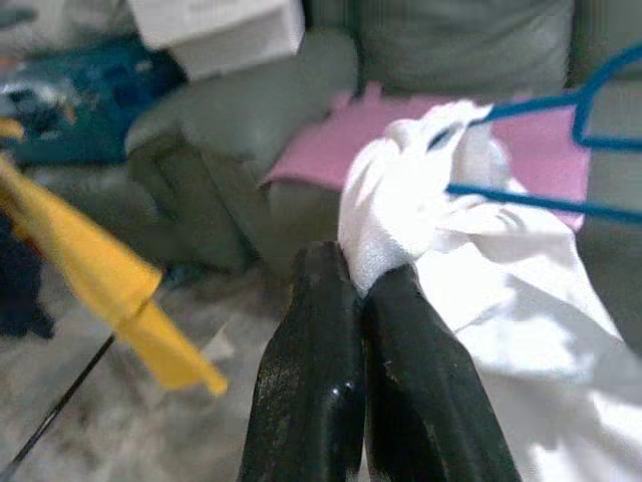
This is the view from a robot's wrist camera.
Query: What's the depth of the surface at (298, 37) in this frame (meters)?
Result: around 0.959 m
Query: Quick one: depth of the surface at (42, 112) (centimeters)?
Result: around 96.2 cm
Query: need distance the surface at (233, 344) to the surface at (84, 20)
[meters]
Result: around 0.810 m
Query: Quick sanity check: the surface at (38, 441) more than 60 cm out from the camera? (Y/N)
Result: Y
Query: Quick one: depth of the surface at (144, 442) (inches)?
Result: around 35.4 in
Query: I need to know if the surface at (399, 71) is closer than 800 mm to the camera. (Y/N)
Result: N
